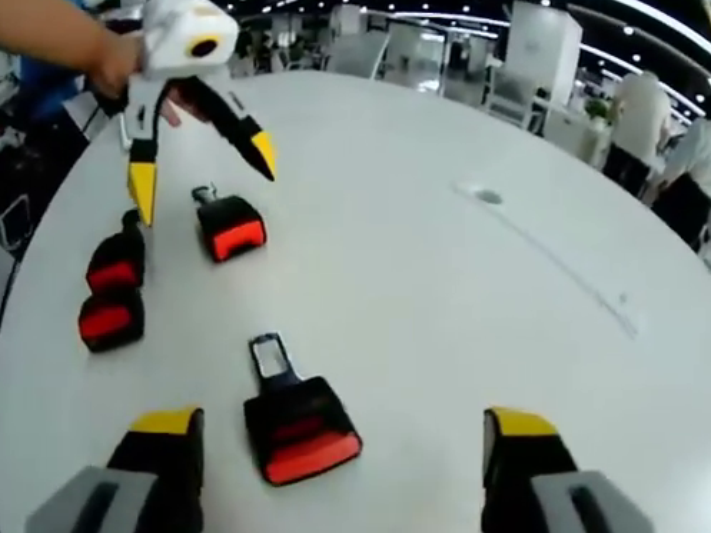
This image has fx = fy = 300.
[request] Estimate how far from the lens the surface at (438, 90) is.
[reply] 483.9cm
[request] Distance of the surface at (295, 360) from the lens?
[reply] 17.5cm
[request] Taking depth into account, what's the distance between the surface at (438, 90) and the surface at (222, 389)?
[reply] 601.5cm
